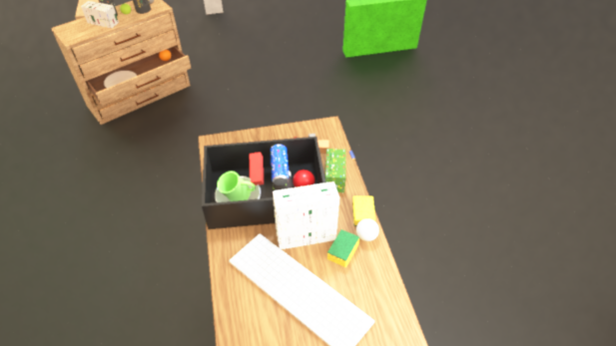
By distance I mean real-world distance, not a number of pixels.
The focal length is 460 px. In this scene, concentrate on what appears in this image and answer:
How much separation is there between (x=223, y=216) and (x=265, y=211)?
13.0 cm

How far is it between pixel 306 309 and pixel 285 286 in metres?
0.093

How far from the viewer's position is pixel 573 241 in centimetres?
224.3

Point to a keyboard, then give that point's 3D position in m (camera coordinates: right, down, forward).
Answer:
[303, 294], at (-0.015, 0.341, 1.275)

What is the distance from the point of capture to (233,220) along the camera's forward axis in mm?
1425

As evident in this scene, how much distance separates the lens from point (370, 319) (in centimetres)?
122.9

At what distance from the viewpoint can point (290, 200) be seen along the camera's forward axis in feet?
4.138

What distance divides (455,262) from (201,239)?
1.221m

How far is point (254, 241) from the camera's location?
139.4 centimetres

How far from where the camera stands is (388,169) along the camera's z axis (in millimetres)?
2565

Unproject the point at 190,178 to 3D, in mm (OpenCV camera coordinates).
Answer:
(-650, 35, 2512)

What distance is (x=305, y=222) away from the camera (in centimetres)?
132.0

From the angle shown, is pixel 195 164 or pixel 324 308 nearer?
pixel 324 308

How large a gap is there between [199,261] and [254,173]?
886 mm

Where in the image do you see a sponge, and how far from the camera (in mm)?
(362, 208), 1458 mm

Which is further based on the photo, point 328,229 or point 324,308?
point 328,229

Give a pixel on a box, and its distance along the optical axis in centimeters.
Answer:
(306, 214), 129.3 centimeters

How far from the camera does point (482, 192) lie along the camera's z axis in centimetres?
244.9

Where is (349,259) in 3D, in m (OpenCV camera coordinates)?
(0.123, 0.260, 1.367)
